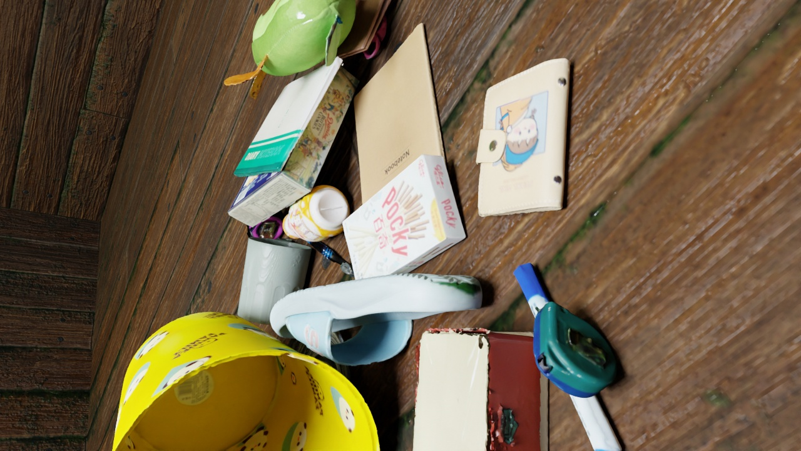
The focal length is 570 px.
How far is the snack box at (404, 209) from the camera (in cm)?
56.9
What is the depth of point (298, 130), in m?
0.73
